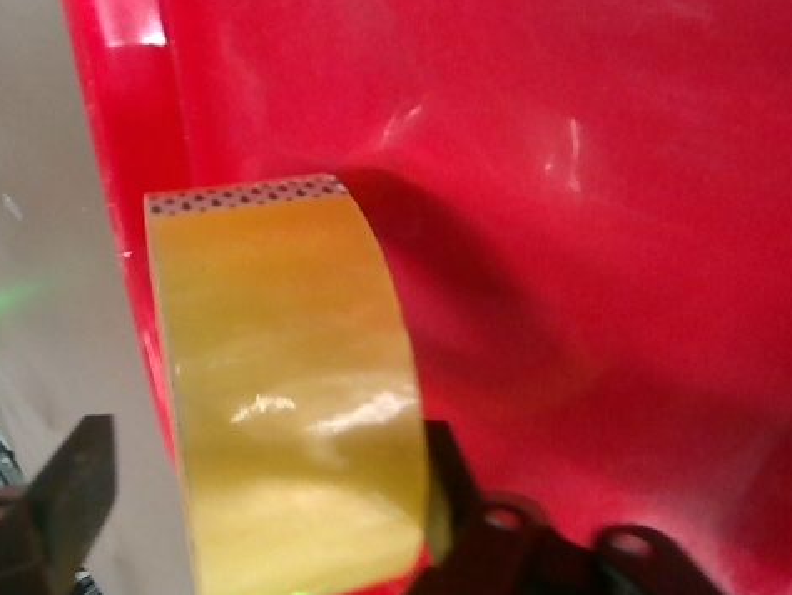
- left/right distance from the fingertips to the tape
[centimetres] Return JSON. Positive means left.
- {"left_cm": -0.5}
